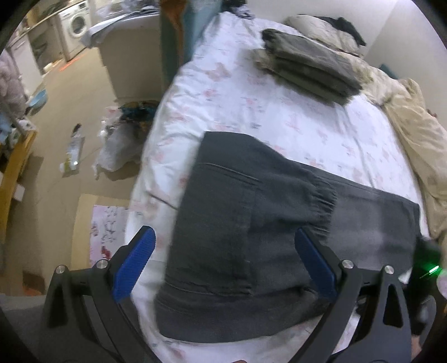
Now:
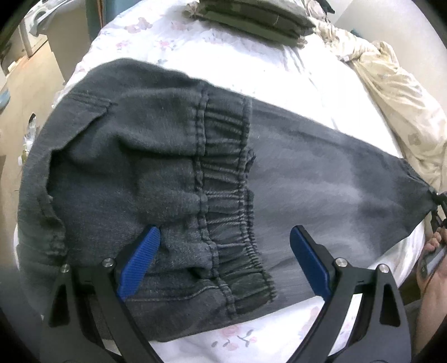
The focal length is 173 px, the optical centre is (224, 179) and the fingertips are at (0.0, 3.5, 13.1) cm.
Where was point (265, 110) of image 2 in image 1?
[332, 181]
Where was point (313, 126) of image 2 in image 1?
[359, 189]
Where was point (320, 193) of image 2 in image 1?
[358, 238]
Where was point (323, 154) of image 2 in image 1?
[362, 209]
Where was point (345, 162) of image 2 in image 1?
[375, 213]
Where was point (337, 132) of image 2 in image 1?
[373, 189]
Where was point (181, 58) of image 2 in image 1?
[269, 123]
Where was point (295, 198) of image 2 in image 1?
[343, 243]
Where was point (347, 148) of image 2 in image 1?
[377, 202]
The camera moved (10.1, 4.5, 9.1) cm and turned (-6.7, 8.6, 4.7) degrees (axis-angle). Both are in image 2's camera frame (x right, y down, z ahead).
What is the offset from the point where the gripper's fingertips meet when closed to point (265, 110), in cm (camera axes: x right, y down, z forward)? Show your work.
Match in image 1: (332, 181)
Lens distortion: too large to triangulate
Estimated depth ≈ 20.1 cm
Right of the camera ≈ 5.2 cm
Down from the camera ≈ -8.7 cm
Offset = (right, down, depth) − fingertips = (5.2, -8.7, 20.1) − (0.0, 3.5, 13.1) = (5.2, -12.2, 7.0) cm
Between the fingers? no
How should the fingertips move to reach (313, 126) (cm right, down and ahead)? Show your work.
Match in image 1: (359, 189)
Lens distortion: too large to triangulate
Estimated depth ≈ 22.3 cm
Right of the camera ≈ 13.3 cm
Down from the camera ≈ -7.9 cm
Offset = (right, down, depth) − fingertips = (13.3, -7.9, 22.3) − (0.0, 3.5, 13.1) = (13.3, -11.4, 9.2) cm
Between the fingers? no
